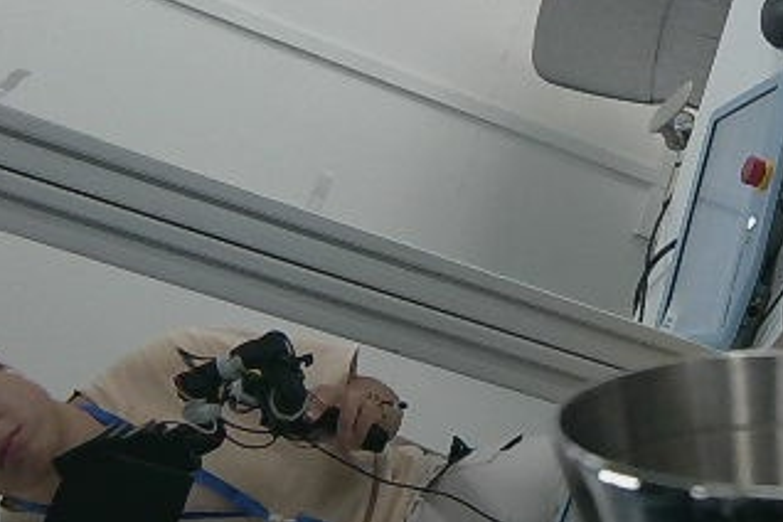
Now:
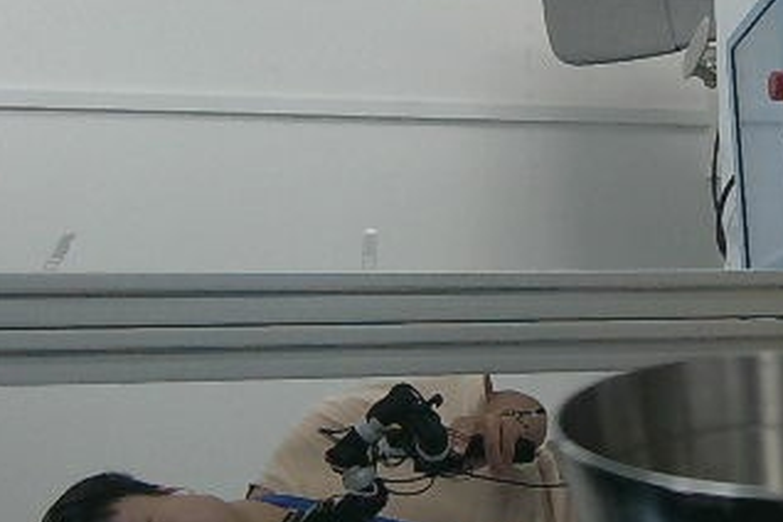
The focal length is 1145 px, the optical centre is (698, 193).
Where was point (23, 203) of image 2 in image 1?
out of view
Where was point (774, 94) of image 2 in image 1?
[745, 178]
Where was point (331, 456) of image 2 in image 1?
[181, 381]
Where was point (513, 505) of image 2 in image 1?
[340, 493]
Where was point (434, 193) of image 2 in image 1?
[366, 156]
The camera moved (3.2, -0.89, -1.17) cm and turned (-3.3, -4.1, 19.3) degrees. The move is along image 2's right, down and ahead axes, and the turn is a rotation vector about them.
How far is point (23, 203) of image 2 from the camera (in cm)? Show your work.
Match in image 1: out of view, so can't triangulate
Estimated depth ≈ 241.7 cm
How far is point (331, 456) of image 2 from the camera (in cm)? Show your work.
Match in image 1: (181, 381)
Lens distortion: small
Corrected for the turn = (181, 381) rotated by (3.3, 4.1, -19.3) degrees = (356, 451)
Disparity in x = 356 - 331 = 25 px
Pixels from centre = 356 - 698 = -342 px
Depth = (focal length · move right - pixels from centre · move ahead) / disparity = (1145 · 3.2 - (-342) · (-1.17)) / 25 = (3664 - 400.14) / 25 = 3263.86 / 25 = 130.6 cm
